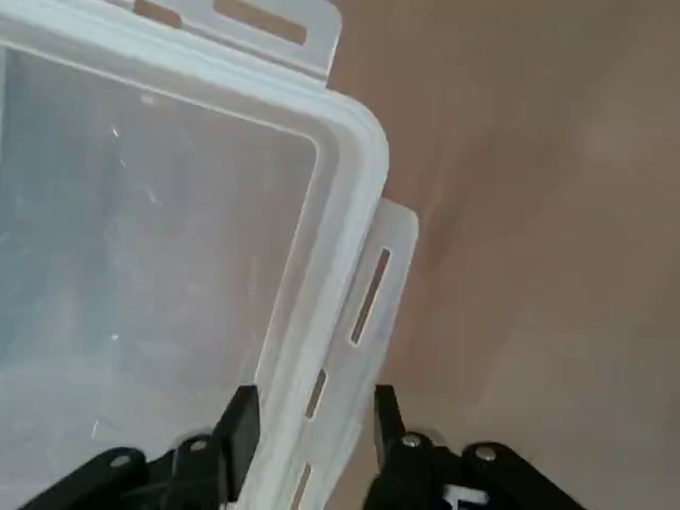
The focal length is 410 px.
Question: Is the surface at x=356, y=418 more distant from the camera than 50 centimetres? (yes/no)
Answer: No.

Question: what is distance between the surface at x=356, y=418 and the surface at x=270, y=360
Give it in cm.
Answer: 6.5

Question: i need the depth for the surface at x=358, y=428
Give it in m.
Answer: 0.246

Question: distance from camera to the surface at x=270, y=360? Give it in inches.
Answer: 9.7

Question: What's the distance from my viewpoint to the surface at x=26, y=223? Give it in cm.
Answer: 20.5

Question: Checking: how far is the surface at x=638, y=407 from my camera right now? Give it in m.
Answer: 0.282

